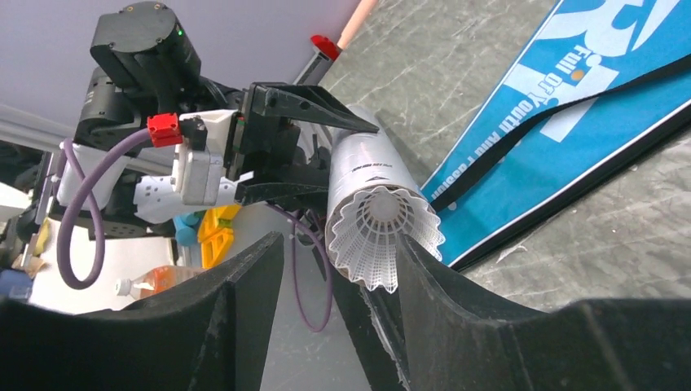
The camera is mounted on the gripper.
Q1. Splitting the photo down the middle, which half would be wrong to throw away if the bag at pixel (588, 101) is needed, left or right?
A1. Right.

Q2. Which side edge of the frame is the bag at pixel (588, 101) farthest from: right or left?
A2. Left.

